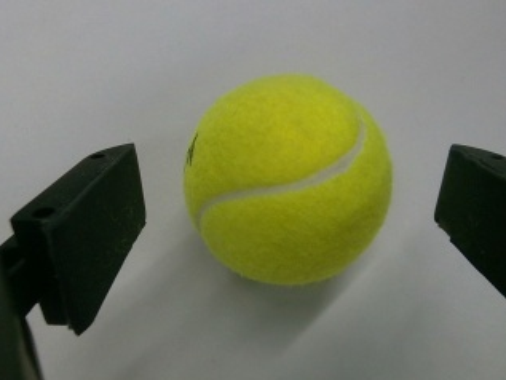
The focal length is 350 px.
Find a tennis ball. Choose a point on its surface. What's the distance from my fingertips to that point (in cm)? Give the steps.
Where the fingertips would meet: pixel (283, 176), depth ≈ 10.8 cm
Tennis ball: pixel (288, 173), depth ≈ 8.3 cm
Forward = object depth - fingertip depth = 8.3 - 10.8 = -2.5 cm
Right of the fingertips ≈ 0.0 cm
Down from the fingertips ≈ 0.0 cm
Total distance = sqrt(forward^2 + right^2 + down^2) = sqrt((-2.5)^2 + 0.0^2 + 0.0^2) = 2.5 cm
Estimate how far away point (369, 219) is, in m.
0.09
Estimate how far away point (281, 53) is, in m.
0.18
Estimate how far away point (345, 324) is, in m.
0.13
